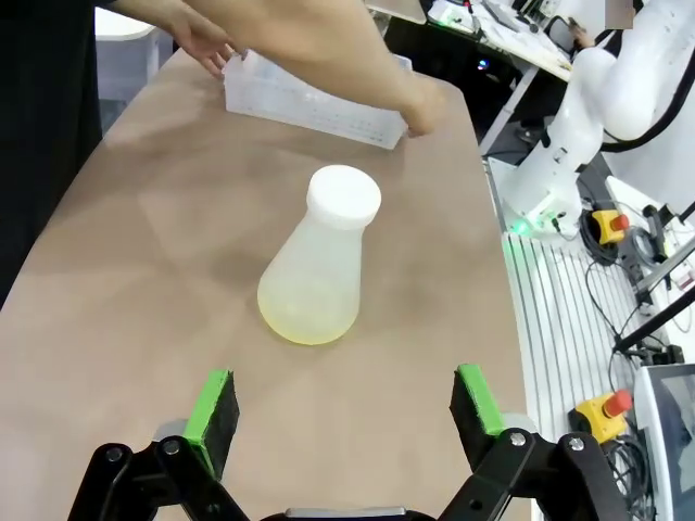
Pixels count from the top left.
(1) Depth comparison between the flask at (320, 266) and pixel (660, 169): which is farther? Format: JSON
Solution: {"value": "pixel (660, 169)"}
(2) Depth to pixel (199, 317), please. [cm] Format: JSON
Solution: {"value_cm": 36.7}
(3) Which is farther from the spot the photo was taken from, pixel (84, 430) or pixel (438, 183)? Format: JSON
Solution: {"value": "pixel (438, 183)"}
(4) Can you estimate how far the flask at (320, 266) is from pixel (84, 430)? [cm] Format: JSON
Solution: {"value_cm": 25.8}
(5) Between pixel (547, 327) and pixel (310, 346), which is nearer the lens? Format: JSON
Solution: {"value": "pixel (310, 346)"}
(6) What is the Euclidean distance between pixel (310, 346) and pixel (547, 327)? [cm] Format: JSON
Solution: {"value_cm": 50.4}
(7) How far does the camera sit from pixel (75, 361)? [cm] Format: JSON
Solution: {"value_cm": 30.3}
